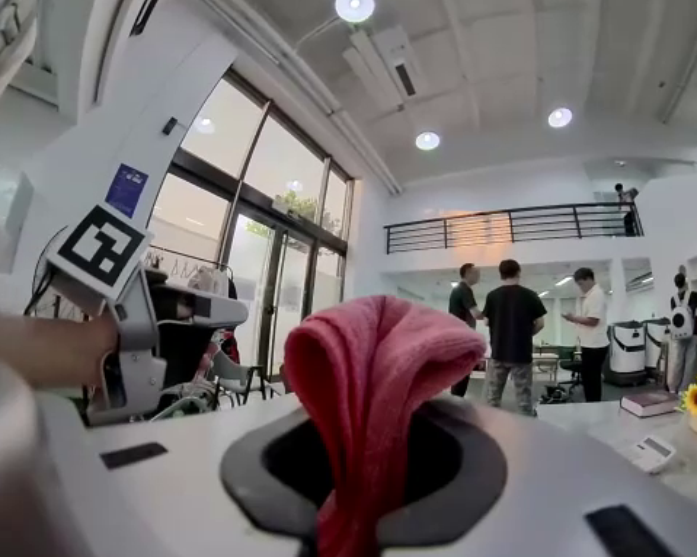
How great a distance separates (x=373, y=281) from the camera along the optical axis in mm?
4818

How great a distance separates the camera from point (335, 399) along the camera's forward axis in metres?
0.075

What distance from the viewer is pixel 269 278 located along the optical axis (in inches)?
124.39

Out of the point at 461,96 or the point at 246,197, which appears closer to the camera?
the point at 246,197

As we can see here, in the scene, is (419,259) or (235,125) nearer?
(235,125)

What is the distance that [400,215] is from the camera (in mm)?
5152

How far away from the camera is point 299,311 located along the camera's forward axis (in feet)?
11.717

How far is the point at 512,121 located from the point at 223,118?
18.448 feet

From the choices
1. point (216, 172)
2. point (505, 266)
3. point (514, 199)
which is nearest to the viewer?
point (505, 266)

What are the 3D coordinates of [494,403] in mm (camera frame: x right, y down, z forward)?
(1506, 1336, 1844)

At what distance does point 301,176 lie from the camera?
3.692m

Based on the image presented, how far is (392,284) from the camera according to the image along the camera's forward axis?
5.460 meters

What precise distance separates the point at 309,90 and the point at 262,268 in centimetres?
297.6

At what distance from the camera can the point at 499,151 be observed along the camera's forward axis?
3.957 meters

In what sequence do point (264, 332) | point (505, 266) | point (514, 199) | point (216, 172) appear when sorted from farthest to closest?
point (514, 199)
point (264, 332)
point (216, 172)
point (505, 266)

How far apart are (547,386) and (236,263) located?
4.785m

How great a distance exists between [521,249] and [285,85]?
5.128 metres

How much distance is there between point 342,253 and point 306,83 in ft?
10.392

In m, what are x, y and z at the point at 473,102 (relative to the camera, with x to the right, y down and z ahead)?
(2.533, -3.721, 3.427)

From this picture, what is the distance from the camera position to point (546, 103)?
2771mm

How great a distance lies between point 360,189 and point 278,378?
404.4cm

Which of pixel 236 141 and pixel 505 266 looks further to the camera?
pixel 236 141

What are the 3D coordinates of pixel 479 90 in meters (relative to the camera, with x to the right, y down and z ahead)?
(2.540, -3.814, 3.149)
